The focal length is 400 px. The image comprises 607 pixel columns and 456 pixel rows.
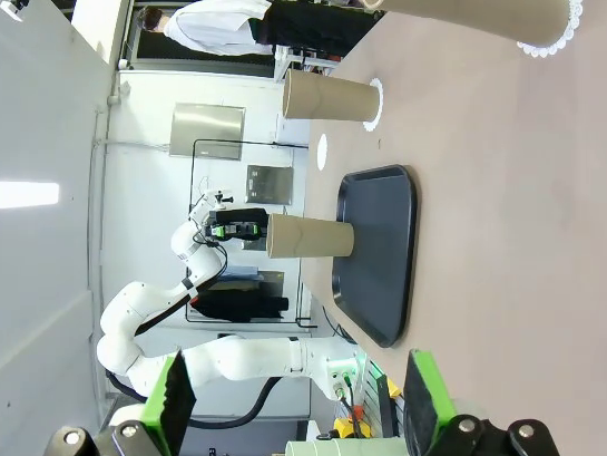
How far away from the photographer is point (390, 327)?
1.834ft

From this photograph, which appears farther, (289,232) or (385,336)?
(289,232)

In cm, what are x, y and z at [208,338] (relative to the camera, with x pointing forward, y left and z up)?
(433.2, 106.2, -123.3)

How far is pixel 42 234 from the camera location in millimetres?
2767

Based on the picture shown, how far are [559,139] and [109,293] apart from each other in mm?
4516

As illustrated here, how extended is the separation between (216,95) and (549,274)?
448.4cm

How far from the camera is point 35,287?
263.5cm

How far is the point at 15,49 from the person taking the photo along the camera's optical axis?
2062 millimetres

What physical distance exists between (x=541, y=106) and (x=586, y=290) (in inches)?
6.15

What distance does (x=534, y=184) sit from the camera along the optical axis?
303 mm

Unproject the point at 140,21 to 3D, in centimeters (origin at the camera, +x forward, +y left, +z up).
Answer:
(228.6, 105.8, 137.6)

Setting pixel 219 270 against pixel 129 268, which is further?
pixel 129 268

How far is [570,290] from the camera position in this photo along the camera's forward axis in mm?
255

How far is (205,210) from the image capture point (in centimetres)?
112.6

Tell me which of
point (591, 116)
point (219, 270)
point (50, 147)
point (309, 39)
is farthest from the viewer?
point (50, 147)

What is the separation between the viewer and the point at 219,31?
225.3cm

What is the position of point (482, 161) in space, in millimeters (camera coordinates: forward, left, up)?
(379, -181, 69)

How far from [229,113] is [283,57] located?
1411 mm

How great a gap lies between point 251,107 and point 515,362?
14.493 feet

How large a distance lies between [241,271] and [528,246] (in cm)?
406.8

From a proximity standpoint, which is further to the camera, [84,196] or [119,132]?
[119,132]

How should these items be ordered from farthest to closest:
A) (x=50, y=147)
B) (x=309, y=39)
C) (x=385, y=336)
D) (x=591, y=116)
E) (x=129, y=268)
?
(x=129, y=268) > (x=50, y=147) > (x=309, y=39) > (x=385, y=336) > (x=591, y=116)

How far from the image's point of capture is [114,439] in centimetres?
8.7
